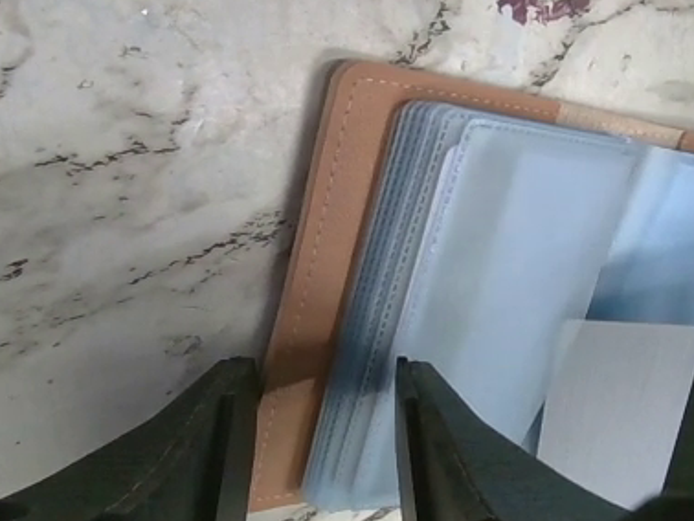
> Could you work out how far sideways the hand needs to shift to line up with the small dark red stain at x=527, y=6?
right 4.2 cm
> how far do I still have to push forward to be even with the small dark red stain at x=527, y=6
5.9 cm
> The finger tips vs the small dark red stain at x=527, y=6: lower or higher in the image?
lower
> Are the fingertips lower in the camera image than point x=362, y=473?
no
